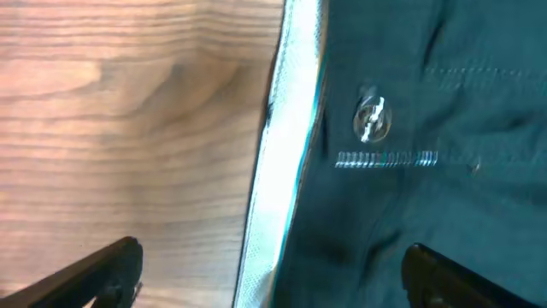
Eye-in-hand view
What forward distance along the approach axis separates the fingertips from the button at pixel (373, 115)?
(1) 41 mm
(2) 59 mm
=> (2) 59 mm
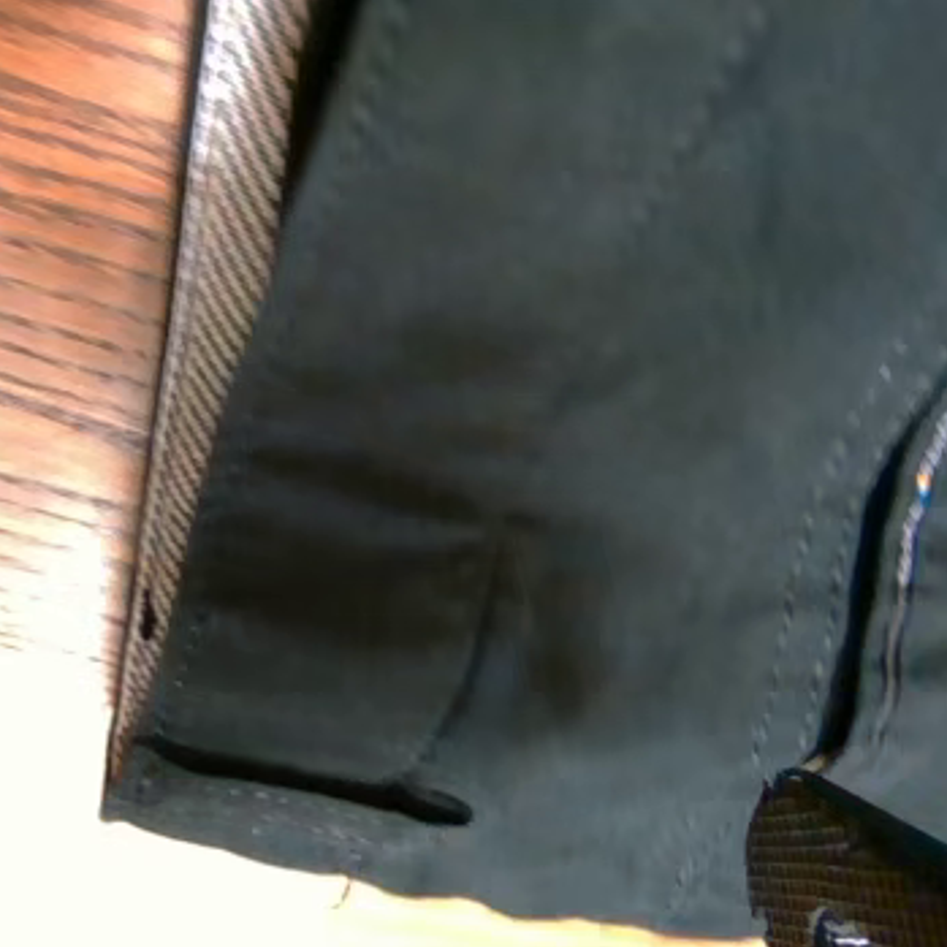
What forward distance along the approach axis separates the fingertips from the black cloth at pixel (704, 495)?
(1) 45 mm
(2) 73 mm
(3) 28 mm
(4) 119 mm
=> (2) 73 mm
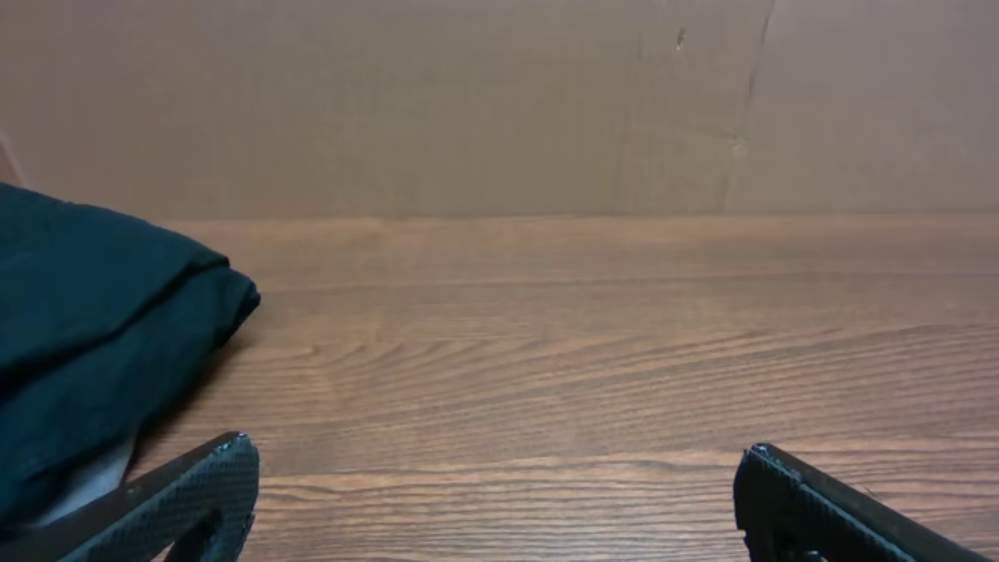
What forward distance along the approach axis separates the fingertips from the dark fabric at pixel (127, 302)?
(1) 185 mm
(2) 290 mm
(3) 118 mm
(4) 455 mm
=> (1) 185 mm
